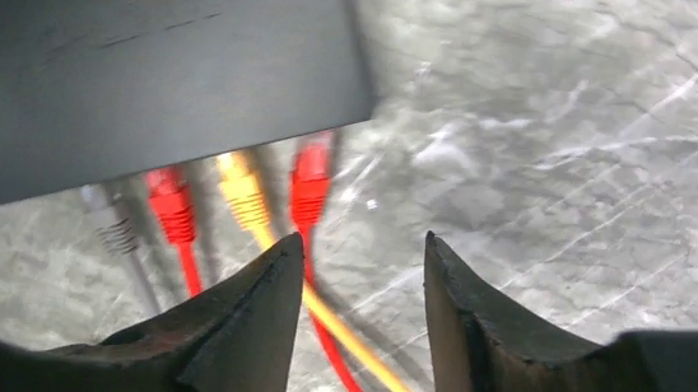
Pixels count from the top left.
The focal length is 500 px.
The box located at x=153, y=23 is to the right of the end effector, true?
No.

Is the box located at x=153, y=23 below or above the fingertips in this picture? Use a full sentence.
The box located at x=153, y=23 appears above the fingertips in the picture.

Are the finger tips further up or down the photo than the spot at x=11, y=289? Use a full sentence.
The finger tips are further up in the photo.

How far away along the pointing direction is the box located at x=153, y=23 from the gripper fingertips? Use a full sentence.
Along where the gripper points, the separation between its tips and the box located at x=153, y=23 is 6 cm.

